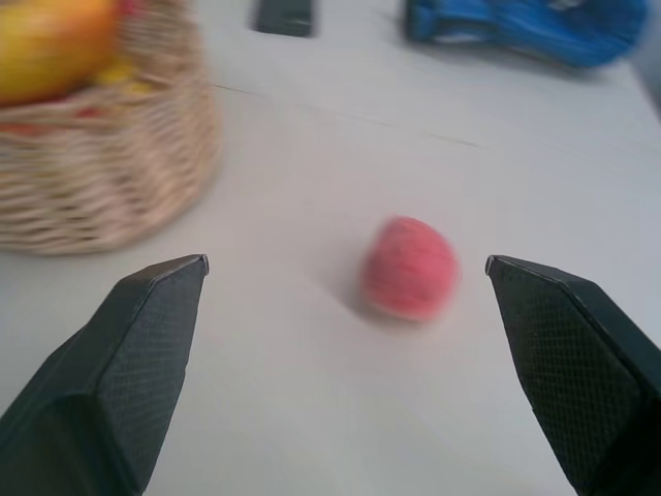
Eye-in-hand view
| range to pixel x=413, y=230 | 23.1cm |
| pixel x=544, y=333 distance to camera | 7.7cm |
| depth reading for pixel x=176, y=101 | 23.6cm |
